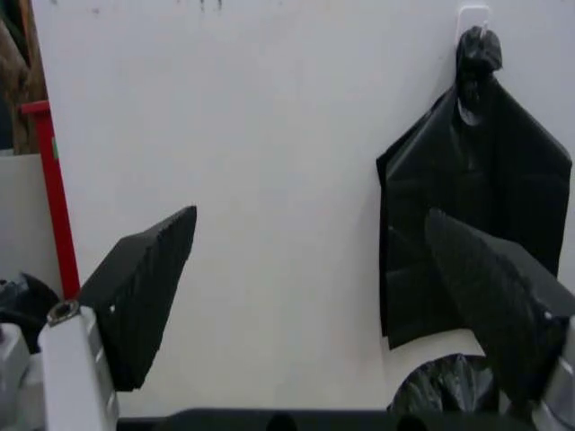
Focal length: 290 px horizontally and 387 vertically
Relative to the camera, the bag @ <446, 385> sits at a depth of 0.39 meters.
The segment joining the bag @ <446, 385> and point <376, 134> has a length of 0.32 meters.
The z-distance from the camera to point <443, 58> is 0.50 meters.
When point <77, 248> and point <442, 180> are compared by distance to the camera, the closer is point <442, 180>.
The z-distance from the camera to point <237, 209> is 0.55 meters.
